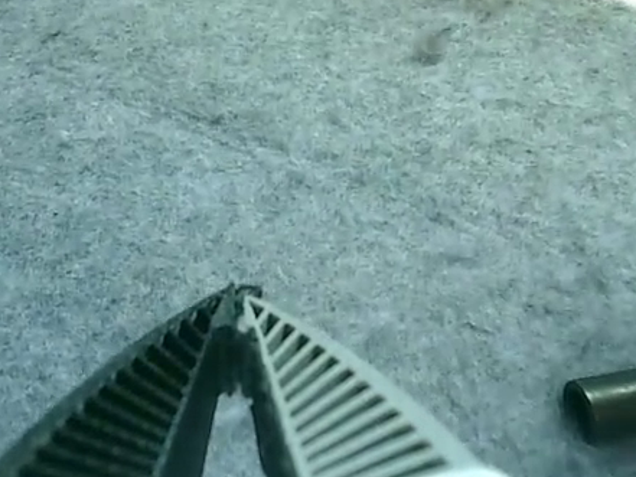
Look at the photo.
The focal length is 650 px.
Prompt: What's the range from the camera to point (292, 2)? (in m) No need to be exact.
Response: It's 0.29 meters away.

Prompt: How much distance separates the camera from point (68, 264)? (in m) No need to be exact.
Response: Approximately 0.22 meters.

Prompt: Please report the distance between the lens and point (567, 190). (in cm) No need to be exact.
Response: It's about 25 centimeters away.

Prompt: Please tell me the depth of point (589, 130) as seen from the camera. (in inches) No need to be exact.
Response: Maybe 10 inches.

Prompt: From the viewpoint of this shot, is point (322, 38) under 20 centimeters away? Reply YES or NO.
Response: NO

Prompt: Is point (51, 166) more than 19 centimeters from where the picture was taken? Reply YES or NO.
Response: YES

